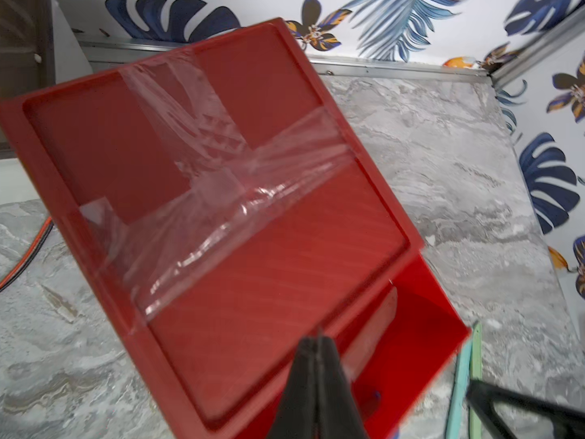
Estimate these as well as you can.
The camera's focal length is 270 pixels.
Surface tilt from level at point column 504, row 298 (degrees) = 0
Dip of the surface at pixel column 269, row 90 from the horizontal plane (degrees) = 3
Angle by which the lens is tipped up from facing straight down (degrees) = 17
